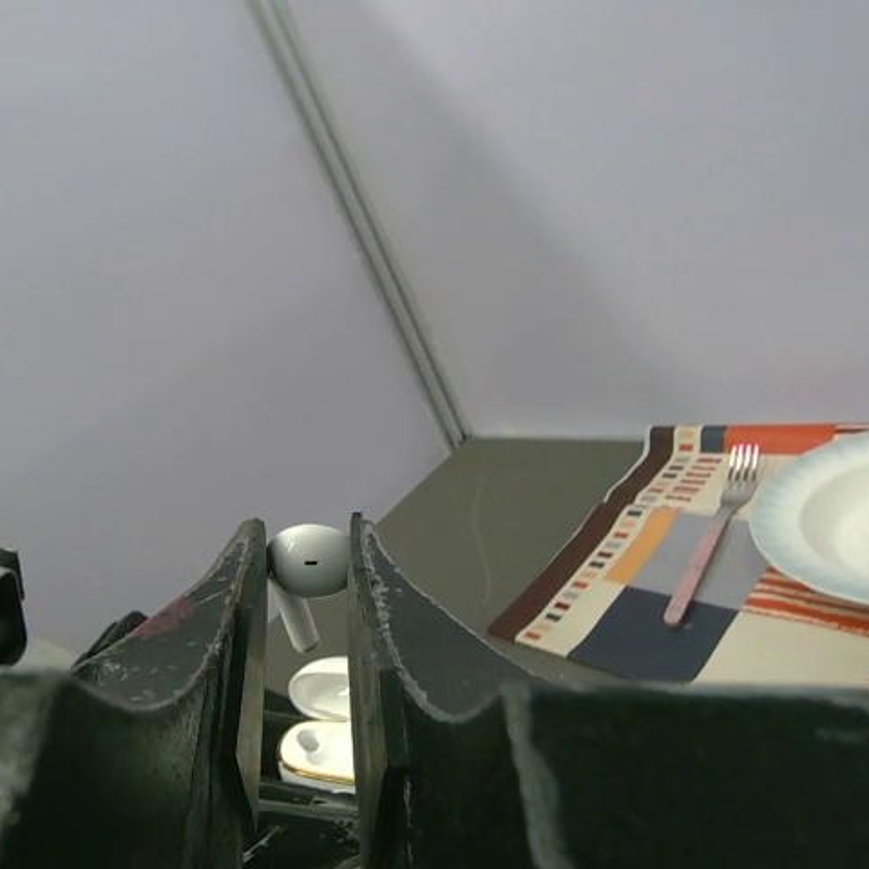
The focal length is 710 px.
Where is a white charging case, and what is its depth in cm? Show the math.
Pixel: (317, 759)
Edge pixels: (316, 659), (316, 786)
Size in pixels = 786 − 659 = 127 px
Physical size ≈ 3.9 cm
Distance = focal length × physical size / size in pixels = 710 × 3.9 / 127 = 21.8 cm
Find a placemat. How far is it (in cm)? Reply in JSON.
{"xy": [755, 629], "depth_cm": 48.8}
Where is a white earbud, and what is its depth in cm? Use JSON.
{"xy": [308, 556], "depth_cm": 14.8}
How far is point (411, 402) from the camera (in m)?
0.979
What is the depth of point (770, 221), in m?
0.593
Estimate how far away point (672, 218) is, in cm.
64.8
